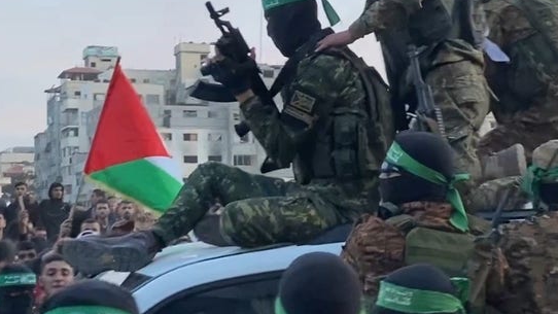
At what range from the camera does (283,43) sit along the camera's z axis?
5.41 m

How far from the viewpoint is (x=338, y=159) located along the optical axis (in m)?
5.12

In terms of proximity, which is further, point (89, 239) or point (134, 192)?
point (134, 192)

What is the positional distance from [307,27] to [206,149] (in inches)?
1536

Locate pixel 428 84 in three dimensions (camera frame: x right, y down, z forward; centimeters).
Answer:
(67, -32, 539)

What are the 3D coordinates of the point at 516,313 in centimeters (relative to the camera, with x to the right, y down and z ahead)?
(81, 54, 412)

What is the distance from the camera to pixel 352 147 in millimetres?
5145

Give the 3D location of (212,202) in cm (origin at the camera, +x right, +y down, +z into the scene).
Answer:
(-29, 20, 535)

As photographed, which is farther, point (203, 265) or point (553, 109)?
point (553, 109)

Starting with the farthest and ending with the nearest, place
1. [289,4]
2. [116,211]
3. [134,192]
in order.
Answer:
[116,211] → [134,192] → [289,4]

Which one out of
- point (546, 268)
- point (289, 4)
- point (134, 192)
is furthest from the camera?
point (134, 192)

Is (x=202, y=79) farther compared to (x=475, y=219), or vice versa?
(x=202, y=79)

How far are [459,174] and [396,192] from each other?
0.31 m

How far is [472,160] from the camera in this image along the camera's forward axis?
5.34 m

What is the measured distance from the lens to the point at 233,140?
4049 cm

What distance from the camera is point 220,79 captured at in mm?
5291

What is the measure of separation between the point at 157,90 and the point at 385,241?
4314cm

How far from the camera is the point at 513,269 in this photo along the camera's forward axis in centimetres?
411

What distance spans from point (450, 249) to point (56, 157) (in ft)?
94.6

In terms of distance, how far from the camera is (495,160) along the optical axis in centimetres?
535

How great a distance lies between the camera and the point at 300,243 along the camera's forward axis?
4.78 meters

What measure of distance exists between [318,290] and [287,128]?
231 centimetres

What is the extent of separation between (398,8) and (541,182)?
1372mm
